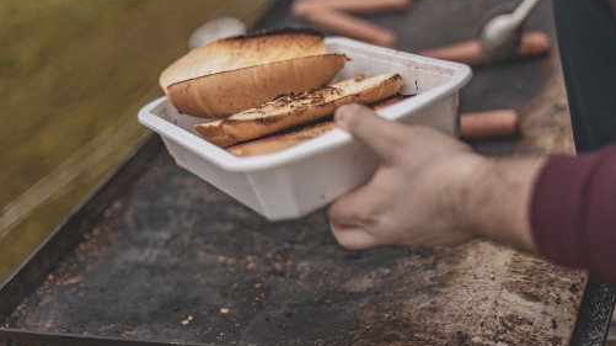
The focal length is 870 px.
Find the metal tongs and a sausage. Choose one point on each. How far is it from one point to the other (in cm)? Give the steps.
Metal tongs: at (510, 21), depth ≈ 96.3 cm
Sausage: at (477, 54), depth ≈ 97.9 cm
Offset in the image plane ≈ 5.0 cm
Depth offset = 97.9 − 96.3 = 1.6 cm
Total distance = √(offset in the image plane² + depth offset²) = √(5.0² + 1.6²) = 5.2 cm
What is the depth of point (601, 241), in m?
0.404
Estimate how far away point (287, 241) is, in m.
0.754
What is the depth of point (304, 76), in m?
0.603
